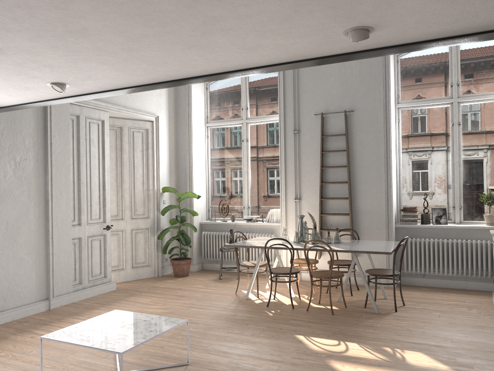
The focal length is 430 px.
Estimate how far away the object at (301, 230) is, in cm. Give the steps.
Edges: (300, 214), (301, 242)
Actual size ~ 40.7 cm
Apparent size = sqrt((301 - 300)**2 + (242 - 214)**2) = 28 px
Depth = focal length * actual size / apparent size = 430 * 40.7 / 28 = 625.0 cm
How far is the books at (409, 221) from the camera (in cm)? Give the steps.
Edges: (400, 221), (417, 221)
Actual size ~ 28.1 cm
Apparent size = 417 - 400 = 17 px
Depth = focal length * actual size / apparent size = 430 * 28.1 / 17 = 710.8 cm
